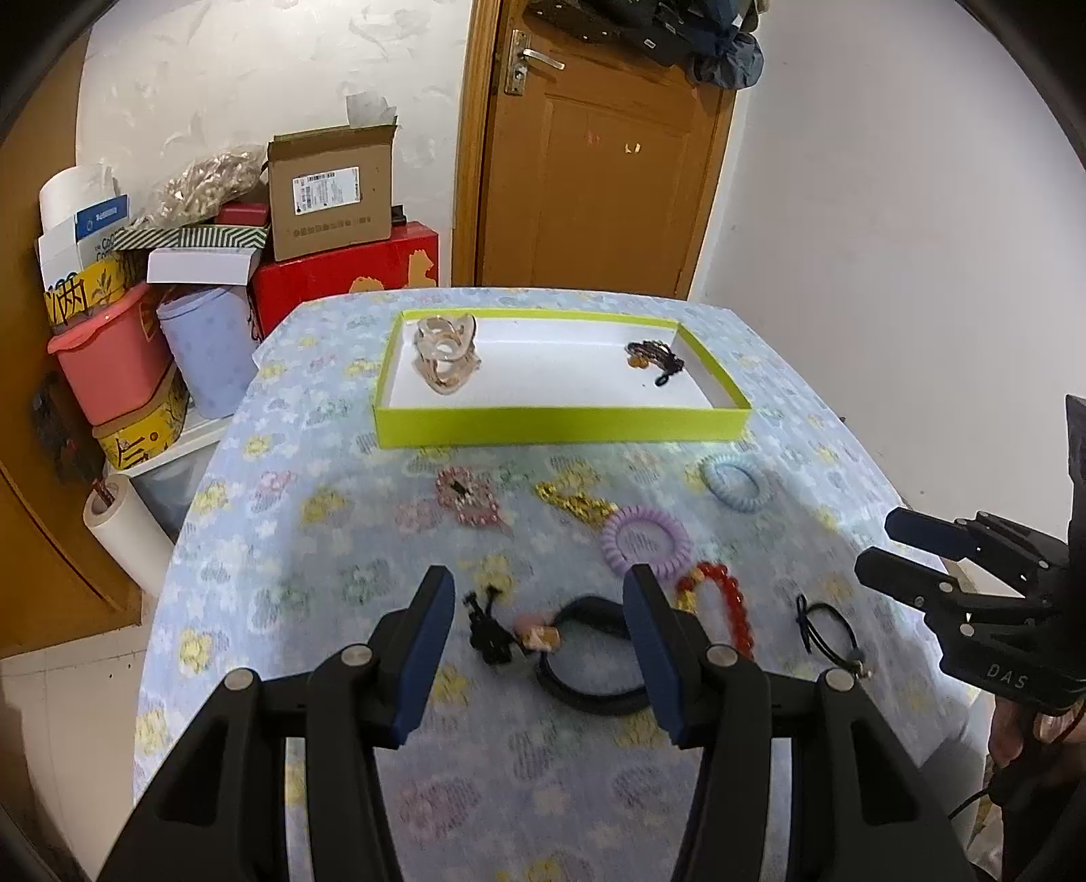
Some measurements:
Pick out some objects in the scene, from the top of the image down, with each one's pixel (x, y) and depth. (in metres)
1. brown cardboard box: [330, 188]; 0.579 m
2. red box: [236, 212]; 0.479 m
3. red box: [408, 258]; 0.761 m
4. green and white tray: [543, 376]; 0.346 m
5. light blue hair tie: [713, 468]; 0.283 m
6. gold bracelet: [592, 511]; 0.247 m
7. purple coil hair tie: [668, 566]; 0.217 m
8. red bead bracelet: [743, 642]; 0.187 m
9. black hair tie: [494, 642]; 0.172 m
10. black hair tie: [854, 662]; 0.171 m

